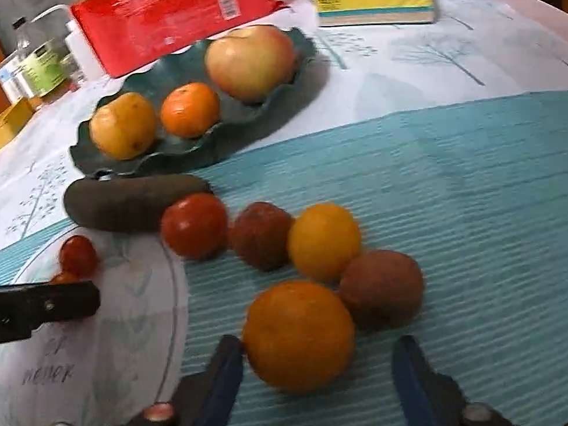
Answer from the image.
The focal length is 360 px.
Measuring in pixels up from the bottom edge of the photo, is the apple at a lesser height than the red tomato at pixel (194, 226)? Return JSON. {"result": "no"}
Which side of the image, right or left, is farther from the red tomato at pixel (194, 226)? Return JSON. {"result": "right"}
